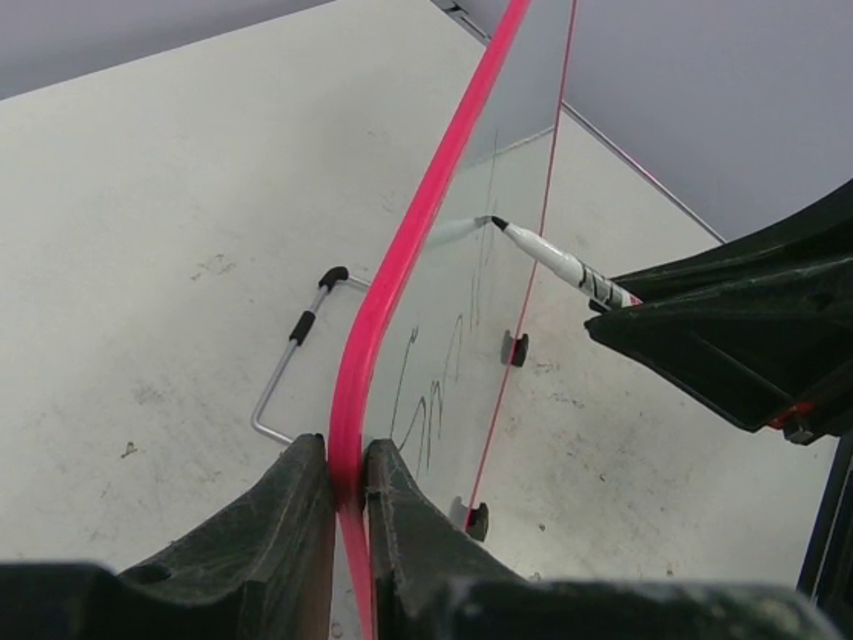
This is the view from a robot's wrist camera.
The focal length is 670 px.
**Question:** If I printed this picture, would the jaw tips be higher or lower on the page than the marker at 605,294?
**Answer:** Lower

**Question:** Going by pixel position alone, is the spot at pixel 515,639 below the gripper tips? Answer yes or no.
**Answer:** Yes

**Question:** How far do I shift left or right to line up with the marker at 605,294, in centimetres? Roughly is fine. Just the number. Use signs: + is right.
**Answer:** 10

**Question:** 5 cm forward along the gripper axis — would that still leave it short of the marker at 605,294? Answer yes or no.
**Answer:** Yes

